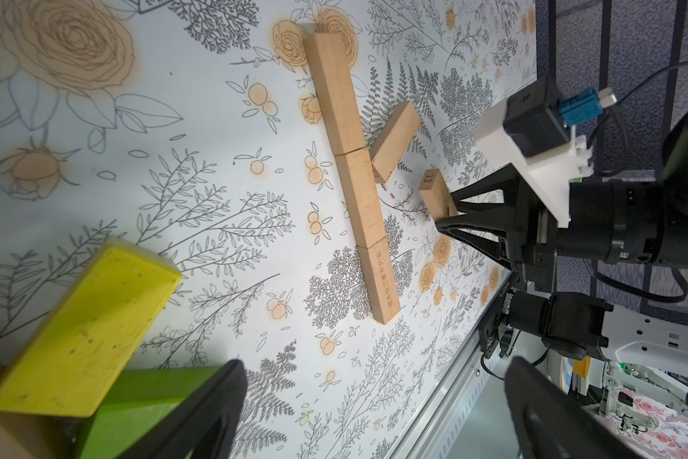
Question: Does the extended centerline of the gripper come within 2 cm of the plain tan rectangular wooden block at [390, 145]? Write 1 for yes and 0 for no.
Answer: 0

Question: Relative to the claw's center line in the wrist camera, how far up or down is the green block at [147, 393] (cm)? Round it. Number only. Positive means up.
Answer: -3

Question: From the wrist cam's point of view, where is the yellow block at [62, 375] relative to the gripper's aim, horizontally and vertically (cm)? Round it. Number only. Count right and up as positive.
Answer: -11, -1

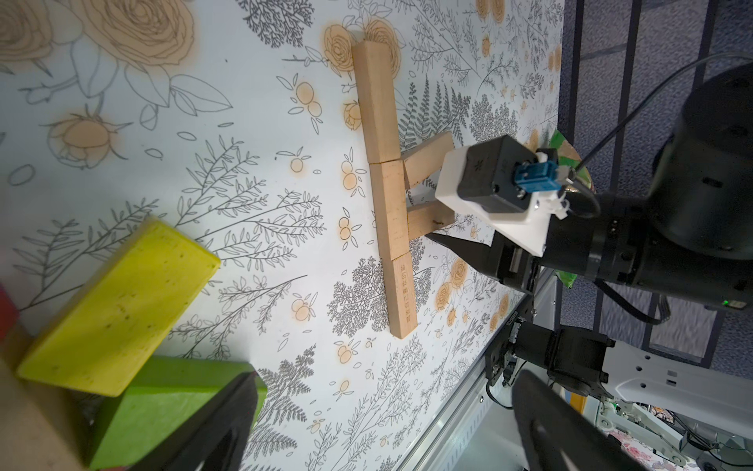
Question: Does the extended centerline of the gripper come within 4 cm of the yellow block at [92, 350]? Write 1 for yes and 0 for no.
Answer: 0

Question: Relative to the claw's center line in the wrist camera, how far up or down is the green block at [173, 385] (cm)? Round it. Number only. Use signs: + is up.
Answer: -2

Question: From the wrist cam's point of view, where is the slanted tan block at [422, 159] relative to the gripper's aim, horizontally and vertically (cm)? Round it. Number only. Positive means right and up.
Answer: 4, 4

